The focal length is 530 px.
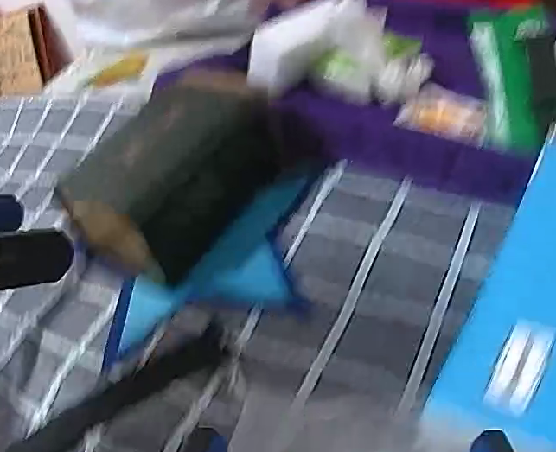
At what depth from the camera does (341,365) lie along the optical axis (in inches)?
9.09

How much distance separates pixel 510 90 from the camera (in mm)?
307

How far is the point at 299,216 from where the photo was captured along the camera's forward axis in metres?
0.30

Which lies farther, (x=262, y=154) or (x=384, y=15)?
(x=384, y=15)

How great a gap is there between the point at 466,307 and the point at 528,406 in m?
0.10

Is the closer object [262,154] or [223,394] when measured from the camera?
[223,394]

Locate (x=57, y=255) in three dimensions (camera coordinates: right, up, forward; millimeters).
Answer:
(-78, -8, 176)

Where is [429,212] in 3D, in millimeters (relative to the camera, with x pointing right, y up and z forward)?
(84, 9, 288)

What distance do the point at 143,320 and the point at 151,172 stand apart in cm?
7.8

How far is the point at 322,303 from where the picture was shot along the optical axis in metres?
0.26

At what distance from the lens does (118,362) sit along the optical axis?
25.7cm

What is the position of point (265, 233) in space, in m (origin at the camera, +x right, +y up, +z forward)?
(-0.007, -0.004, 0.301)

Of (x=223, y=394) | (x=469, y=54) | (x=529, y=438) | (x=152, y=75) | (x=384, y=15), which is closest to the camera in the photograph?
(x=529, y=438)

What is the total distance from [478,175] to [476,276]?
6.0cm

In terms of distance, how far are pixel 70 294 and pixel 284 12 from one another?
0.29 metres

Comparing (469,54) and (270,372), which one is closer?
(270,372)

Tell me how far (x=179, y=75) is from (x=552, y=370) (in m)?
0.31

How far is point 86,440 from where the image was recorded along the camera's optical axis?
22.8 centimetres

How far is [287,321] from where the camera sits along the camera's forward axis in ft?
0.84

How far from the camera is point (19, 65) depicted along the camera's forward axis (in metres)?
0.88

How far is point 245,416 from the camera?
220 millimetres

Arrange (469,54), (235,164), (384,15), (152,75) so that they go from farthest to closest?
(152,75) > (384,15) > (469,54) > (235,164)

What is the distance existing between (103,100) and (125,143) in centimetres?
17.5
